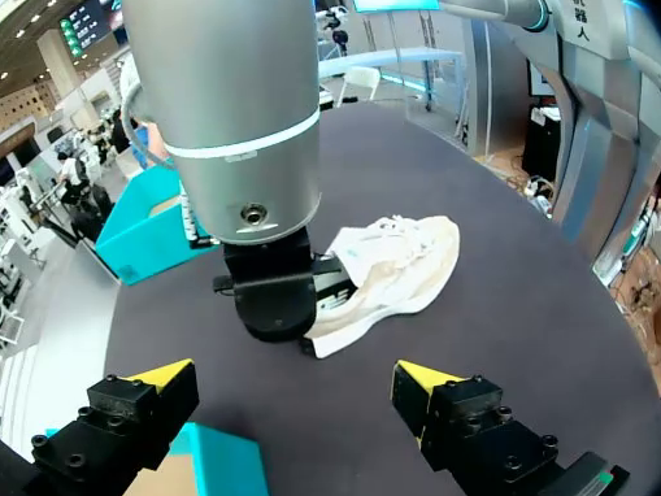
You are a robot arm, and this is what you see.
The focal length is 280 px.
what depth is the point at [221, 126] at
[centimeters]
10.7 centimeters
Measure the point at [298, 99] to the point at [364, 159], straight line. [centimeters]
62.6 centimeters
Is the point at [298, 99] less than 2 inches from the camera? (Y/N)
N
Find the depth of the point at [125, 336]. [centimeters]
43.2 centimeters
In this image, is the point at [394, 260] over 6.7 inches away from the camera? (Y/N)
Y
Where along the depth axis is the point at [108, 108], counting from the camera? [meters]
4.550 meters
